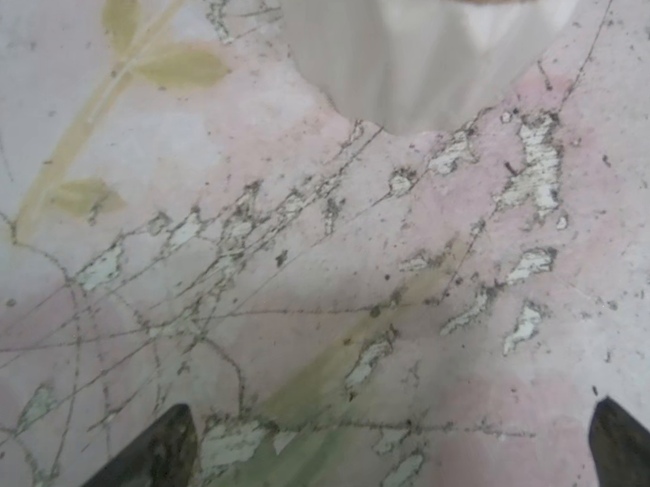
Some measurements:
Tell me the distance from the camera to the spot at x=10, y=285. Answer in a sentence.

The spot at x=10, y=285 lies at roughly 13.6 centimetres from the camera.

What is the Euclidean distance between the spot at x=178, y=306 and the spot at x=128, y=258? Answer in a sentence.

The straight-line distance between the spot at x=178, y=306 and the spot at x=128, y=258 is 2.1 centimetres.

How far does the camera sit from the spot at x=178, y=306? Answer in a sentence.

The spot at x=178, y=306 lies at roughly 13.3 centimetres from the camera.

Estimate how far from the lens the spot at x=41, y=341 is. Answer in a sentence.

From the lens, the spot at x=41, y=341 is about 13.4 centimetres away.

what depth is the spot at x=128, y=258 at
Answer in a sentence.

The camera's distance to the spot at x=128, y=258 comes out to 13.5 centimetres.

